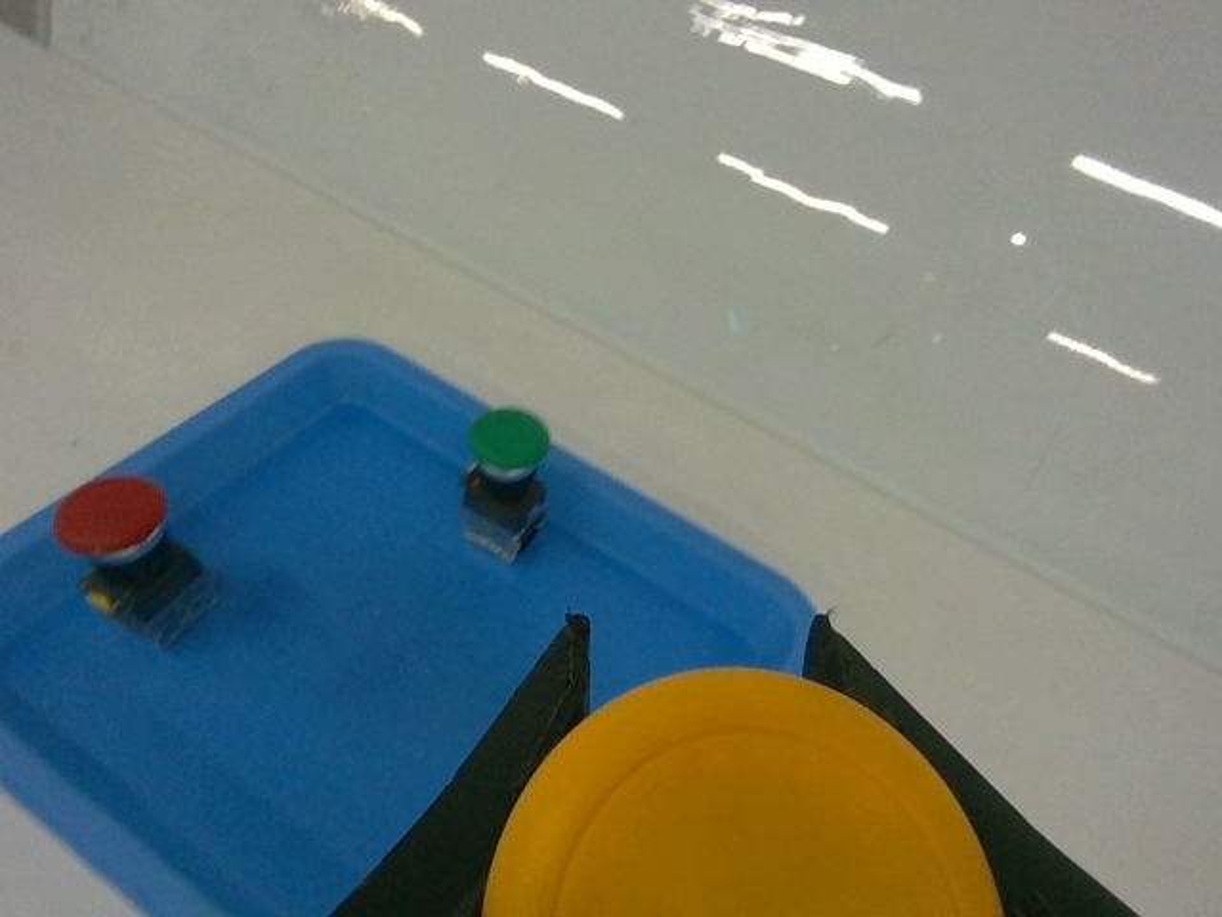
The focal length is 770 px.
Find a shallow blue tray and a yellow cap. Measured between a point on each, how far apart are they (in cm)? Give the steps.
Shallow blue tray: pixel (239, 768), depth ≈ 30.5 cm
Yellow cap: pixel (722, 791), depth ≈ 6.4 cm
Offset in the image plane ≈ 18.5 cm
Depth offset = 30.5 - 6.4 = 24.1 cm
Distance = √(offset in the image plane² + depth offset²) = √(18.5² + 24.1²) = 30.4 cm
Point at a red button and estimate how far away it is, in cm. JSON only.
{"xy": [111, 514], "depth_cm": 29.0}
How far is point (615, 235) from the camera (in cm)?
52.3
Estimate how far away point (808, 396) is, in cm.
50.1
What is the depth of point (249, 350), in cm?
47.0
